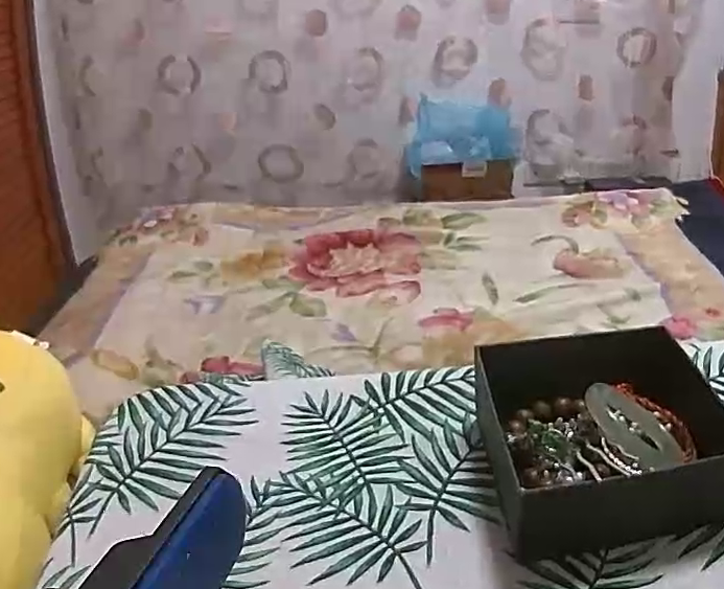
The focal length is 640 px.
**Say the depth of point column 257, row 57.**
Depth: 205.0 cm.

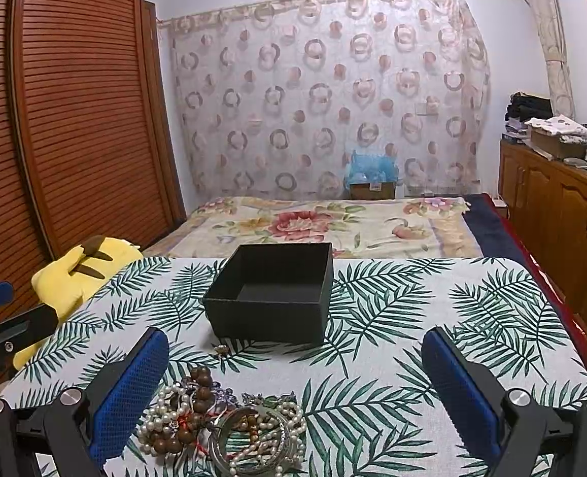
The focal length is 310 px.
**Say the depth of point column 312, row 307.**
Depth: 29.6 cm.

